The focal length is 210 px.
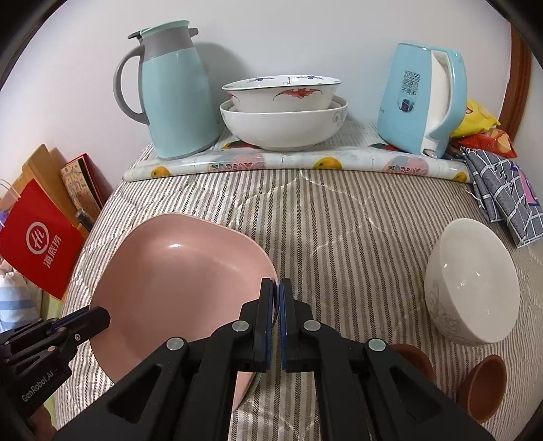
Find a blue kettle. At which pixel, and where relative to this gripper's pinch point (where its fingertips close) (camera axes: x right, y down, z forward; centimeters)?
(421, 98), offset (22.2, -24.0, 8.3)

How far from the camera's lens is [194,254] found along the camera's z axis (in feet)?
0.552

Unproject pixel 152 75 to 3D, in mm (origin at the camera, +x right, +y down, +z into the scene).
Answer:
(-180, -228, 201)

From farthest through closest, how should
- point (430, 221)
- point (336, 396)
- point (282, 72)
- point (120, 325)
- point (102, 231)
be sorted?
1. point (282, 72)
2. point (102, 231)
3. point (430, 221)
4. point (120, 325)
5. point (336, 396)

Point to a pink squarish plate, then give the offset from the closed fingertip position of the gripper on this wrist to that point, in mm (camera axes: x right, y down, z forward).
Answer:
(183,281), offset (-79, 6, 31)

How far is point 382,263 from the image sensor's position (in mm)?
187

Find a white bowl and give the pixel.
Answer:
[471,281]

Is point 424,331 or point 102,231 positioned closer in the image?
point 424,331

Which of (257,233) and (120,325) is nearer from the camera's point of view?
(120,325)

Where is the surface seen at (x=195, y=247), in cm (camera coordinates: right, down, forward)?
(-6.9, 1.4, 16.9)

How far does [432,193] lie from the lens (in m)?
0.243

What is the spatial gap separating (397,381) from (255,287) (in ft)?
0.374

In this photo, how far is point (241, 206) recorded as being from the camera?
24.2 cm

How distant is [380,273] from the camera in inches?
7.10

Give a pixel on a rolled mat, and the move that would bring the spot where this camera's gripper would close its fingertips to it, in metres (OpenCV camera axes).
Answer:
[295,163], offset (0.025, -0.125, 0.135)

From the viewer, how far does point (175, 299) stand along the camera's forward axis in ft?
0.500

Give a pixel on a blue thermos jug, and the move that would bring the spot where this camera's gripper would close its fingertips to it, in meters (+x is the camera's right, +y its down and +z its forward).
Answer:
[175,91], offset (-0.149, -0.244, 0.103)

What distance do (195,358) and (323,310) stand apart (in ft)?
0.416

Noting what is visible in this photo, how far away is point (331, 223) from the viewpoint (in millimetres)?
220

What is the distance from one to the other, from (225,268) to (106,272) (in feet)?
0.345

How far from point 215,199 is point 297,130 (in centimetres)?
13.3

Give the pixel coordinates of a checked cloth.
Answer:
(506, 194)

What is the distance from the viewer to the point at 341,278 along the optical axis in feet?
0.593
